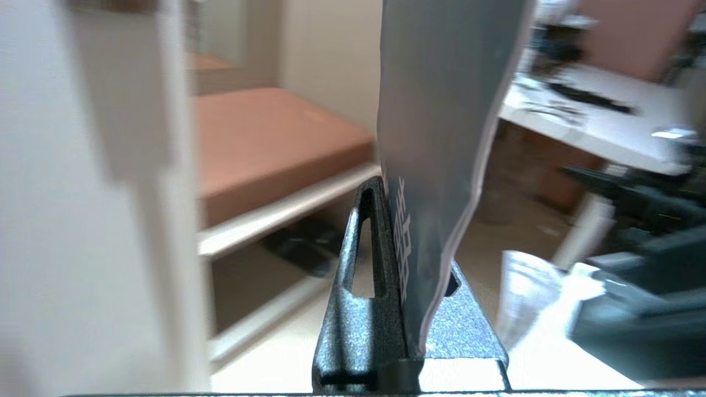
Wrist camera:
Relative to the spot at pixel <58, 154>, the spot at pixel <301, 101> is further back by 31.6 inches.
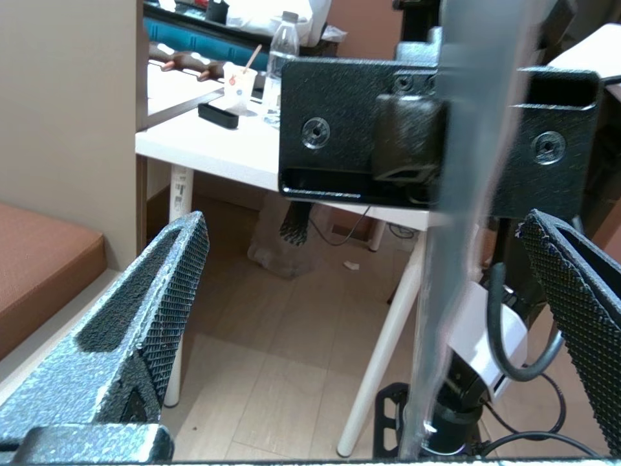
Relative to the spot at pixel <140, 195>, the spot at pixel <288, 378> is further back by 18.3 inches.
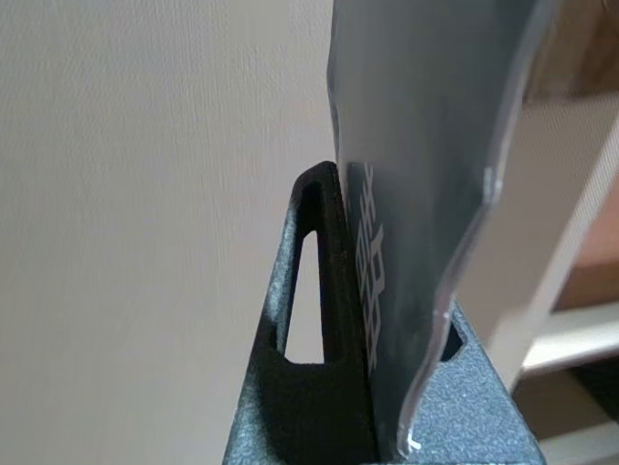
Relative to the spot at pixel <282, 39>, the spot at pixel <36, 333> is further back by 2.0 inches.
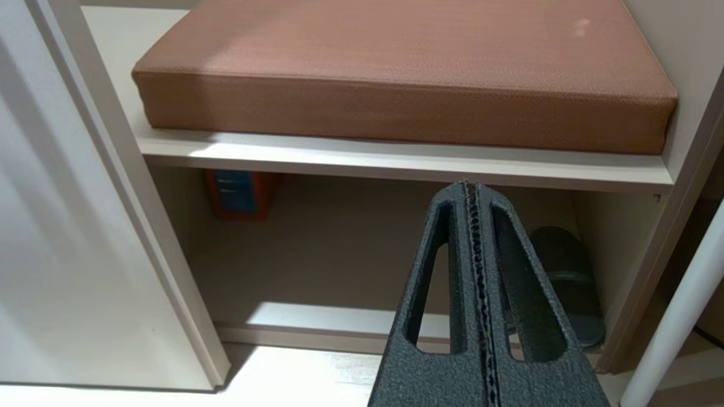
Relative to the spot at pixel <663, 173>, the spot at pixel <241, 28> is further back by 6.0 inches.
